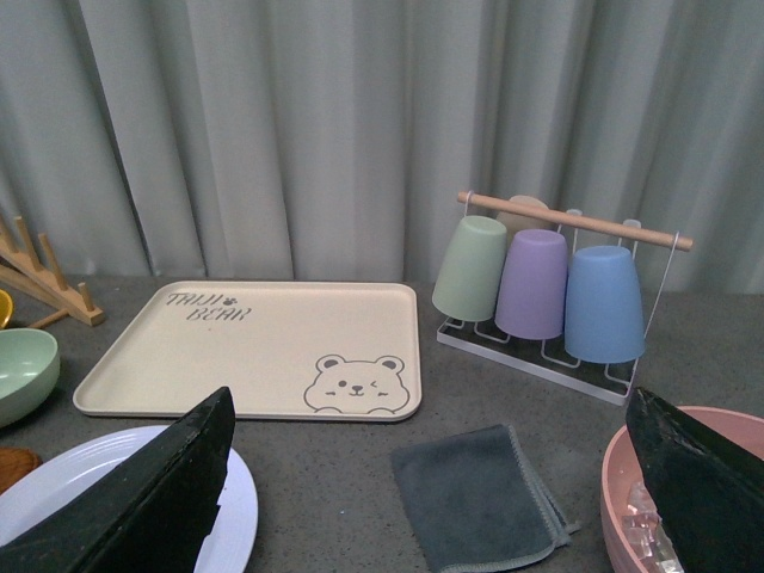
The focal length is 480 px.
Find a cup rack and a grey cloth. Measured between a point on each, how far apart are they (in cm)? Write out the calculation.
Cup rack: pixel (544, 358), depth ≈ 56.4 cm
Grey cloth: pixel (481, 512), depth ≈ 39.2 cm
Difference across the image ≈ 15.2 cm
Depth difference = 56.4 - 39.2 = 17.2 cm
Total distance = √(difference across the image² + depth difference²) = √(15.2² + 17.2²) = 23.0 cm
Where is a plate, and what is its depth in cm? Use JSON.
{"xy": [62, 478], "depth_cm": 40.3}
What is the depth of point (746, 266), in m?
0.711
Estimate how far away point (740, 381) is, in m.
0.546
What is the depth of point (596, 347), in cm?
47.7
